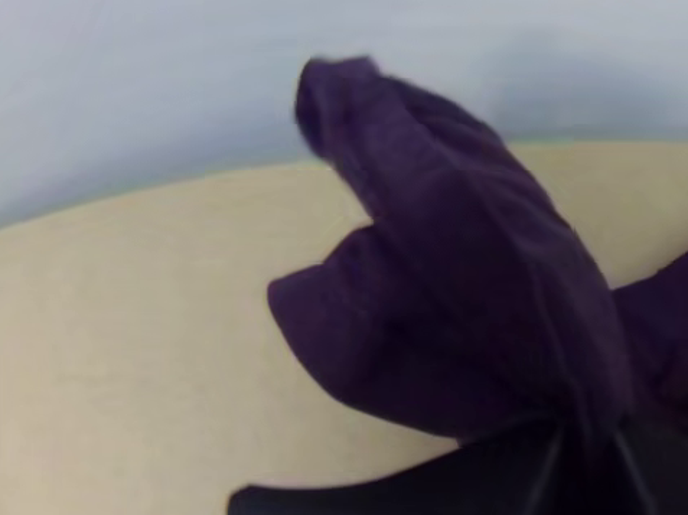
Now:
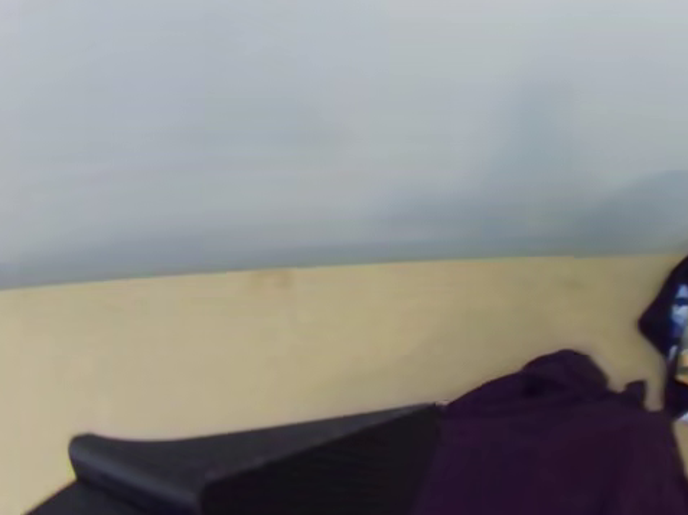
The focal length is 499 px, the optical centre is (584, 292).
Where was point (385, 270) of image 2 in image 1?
[546, 150]
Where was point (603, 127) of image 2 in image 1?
out of view
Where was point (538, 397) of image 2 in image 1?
out of view
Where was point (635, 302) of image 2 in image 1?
out of view
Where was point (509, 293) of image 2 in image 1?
[662, 175]
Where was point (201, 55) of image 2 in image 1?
out of view
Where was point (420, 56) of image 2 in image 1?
out of view
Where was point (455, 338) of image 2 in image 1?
[623, 216]
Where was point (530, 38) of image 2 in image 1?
out of view
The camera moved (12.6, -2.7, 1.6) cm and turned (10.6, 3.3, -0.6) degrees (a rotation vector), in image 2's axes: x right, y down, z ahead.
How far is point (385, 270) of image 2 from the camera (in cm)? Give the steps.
Same point in image 1: (546, 150)
Lens distortion: too large to triangulate
Estimated depth: about 43.9 cm
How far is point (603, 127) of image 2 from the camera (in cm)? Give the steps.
Same point in image 1: out of view, so can't triangulate
Estimated depth: about 49.9 cm
